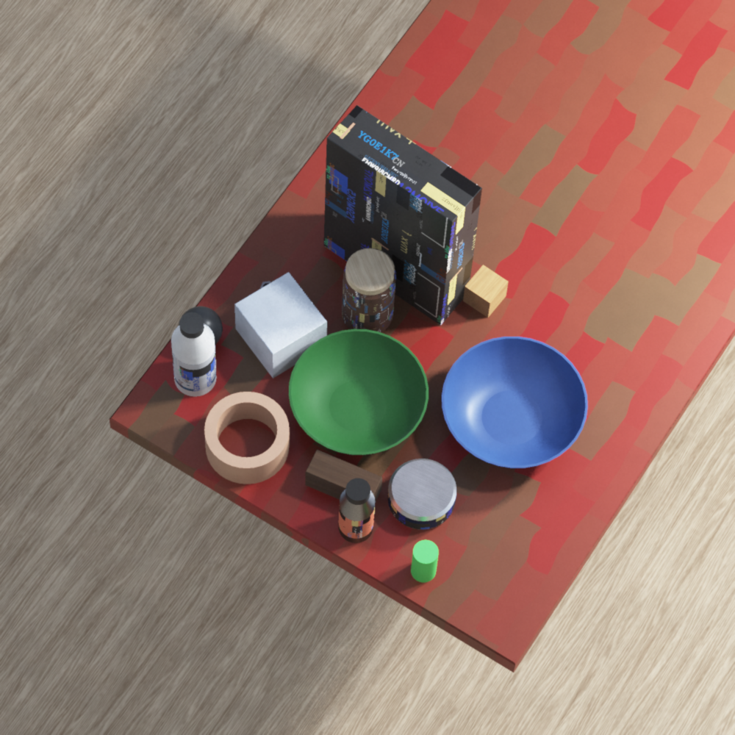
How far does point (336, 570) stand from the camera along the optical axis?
14.011ft

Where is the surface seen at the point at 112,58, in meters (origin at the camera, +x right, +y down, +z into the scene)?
(-0.447, -0.541, 4.691)

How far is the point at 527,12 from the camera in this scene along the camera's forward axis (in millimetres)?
3691

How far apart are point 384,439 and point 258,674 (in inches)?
36.14

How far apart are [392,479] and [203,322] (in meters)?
0.316

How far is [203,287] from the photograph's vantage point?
449.3cm

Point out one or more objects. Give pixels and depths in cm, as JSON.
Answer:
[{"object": "block", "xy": [337, 475], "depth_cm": 332.4}, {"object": "can", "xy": [422, 494], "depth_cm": 332.3}]

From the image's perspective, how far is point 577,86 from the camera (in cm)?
363.9

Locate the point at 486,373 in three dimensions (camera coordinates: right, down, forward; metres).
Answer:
(0.152, 0.007, 3.422)

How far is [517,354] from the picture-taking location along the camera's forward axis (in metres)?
3.421

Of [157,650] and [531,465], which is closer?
[531,465]

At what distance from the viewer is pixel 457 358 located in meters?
3.449

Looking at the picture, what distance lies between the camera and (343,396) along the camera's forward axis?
3.415m

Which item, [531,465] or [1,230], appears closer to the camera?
[531,465]

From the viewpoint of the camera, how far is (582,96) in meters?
3.632

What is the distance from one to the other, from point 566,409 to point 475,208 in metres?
0.301

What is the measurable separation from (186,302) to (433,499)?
4.104 feet
